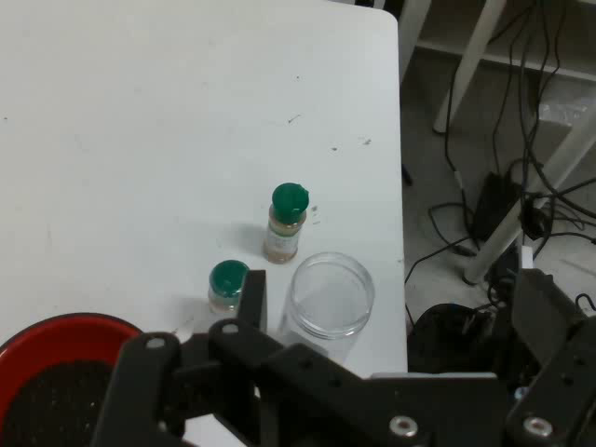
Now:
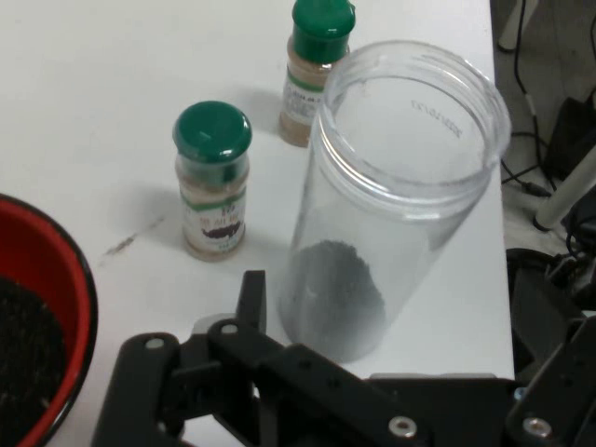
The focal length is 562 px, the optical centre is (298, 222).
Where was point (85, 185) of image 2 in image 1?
[142, 297]
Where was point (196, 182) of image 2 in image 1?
[221, 306]
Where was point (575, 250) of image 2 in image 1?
[496, 299]
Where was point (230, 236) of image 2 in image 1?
hidden
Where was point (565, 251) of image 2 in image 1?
[487, 302]
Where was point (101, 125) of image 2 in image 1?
[149, 255]
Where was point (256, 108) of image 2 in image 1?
[248, 237]
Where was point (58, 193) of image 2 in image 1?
[126, 303]
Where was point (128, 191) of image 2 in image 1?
[170, 299]
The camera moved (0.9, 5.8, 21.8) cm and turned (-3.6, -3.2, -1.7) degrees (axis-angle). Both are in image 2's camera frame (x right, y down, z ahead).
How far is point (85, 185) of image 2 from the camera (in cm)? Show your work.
Match in image 1: (142, 297)
Lens distortion: small
With the camera's turn undone = (142, 297) rotated by (3.6, 3.2, 1.7) degrees = (175, 256)
Disparity in x = 175 - 85 = 90 px
Pixels from centre = 175 - 298 = -123 px
Depth = (focal length · move right - pixels from centre · move ahead) / disparity = (562 · 0.9 - (-123) · 21.8) / 90 = (505.8 - (-2681.4)) / 90 = 3187.2 / 90 = 35.4 cm
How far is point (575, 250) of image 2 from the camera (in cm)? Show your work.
Match in image 1: (496, 299)
Lens distortion: small
With the camera's turn undone = (496, 299) rotated by (3.6, 3.2, 1.7) degrees = (529, 271)
Disparity in x = 529 - 575 = -46 px
Pixels from centre = 529 - 298 = 231 px
Depth = (focal length · move right - pixels from centre · move ahead) / disparity = (562 · 0.9 - 231 · 21.8) / (-46) = (505.8 - 5035.8) / (-46) = -4530 / (-46) = 98.5 cm
